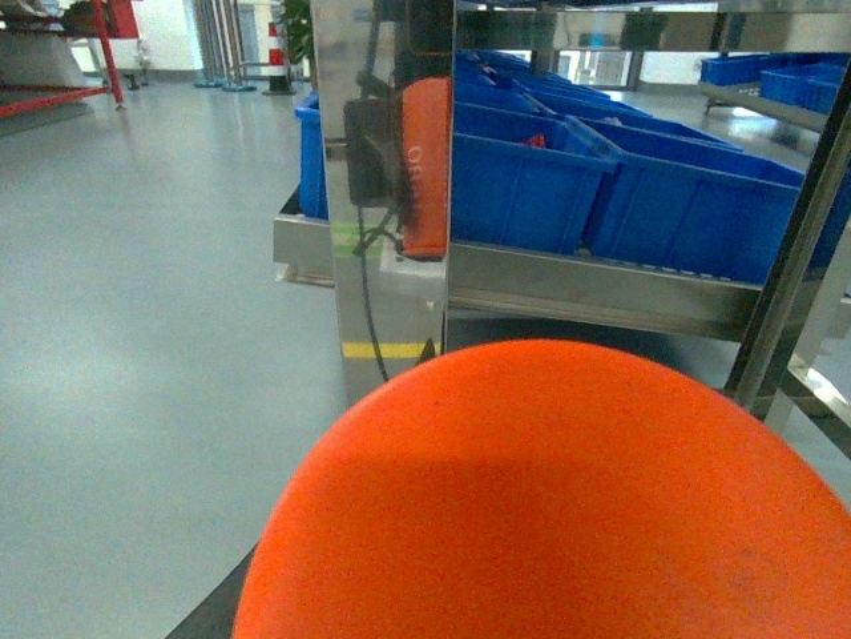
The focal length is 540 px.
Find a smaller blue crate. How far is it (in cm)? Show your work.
Location: (311, 189)
Edge pixels: (305, 98), (314, 218)
Size in the image = √((314 - 305)² + (218 - 98)²) = 120 px
True size ≈ 17.6 cm
Depth = focal length · true size / size in the image = 540 · 17.6 / 120 = 79.2 cm
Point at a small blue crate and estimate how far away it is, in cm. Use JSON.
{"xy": [521, 196], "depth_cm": 82.6}
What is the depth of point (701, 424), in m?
0.077
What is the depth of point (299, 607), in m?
0.066
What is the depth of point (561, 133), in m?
1.041
